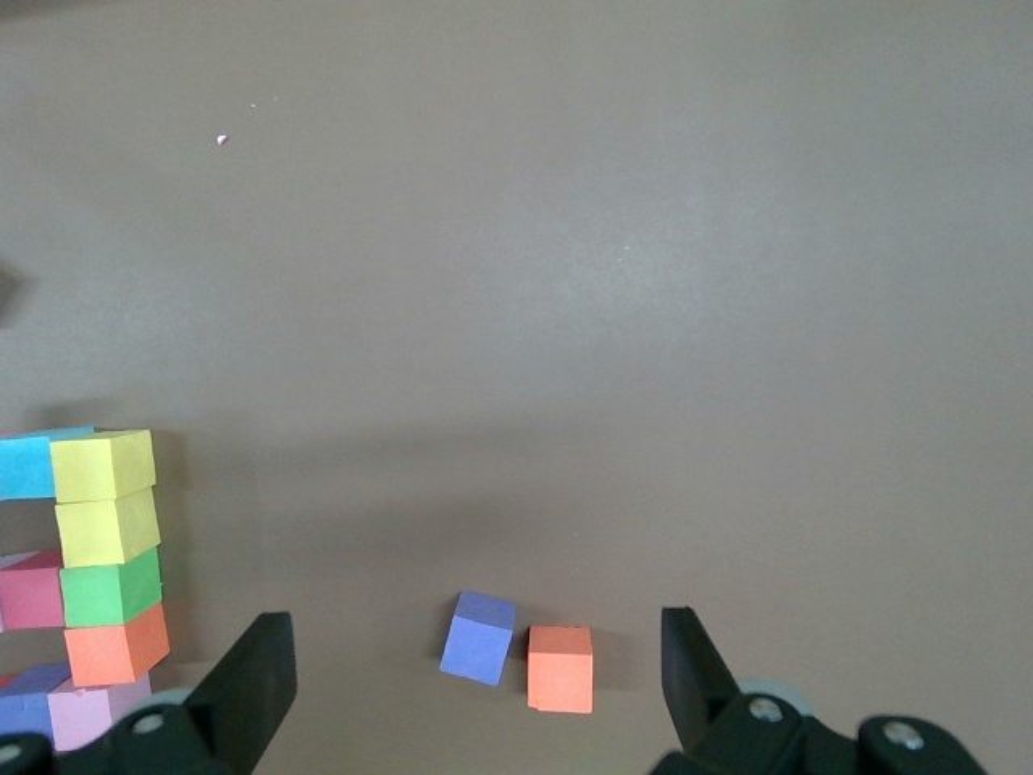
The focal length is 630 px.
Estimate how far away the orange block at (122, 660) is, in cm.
63.0
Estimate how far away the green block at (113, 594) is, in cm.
61.9
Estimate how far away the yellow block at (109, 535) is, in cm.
61.0
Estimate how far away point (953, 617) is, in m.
0.636
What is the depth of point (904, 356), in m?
0.614
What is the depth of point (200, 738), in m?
0.106
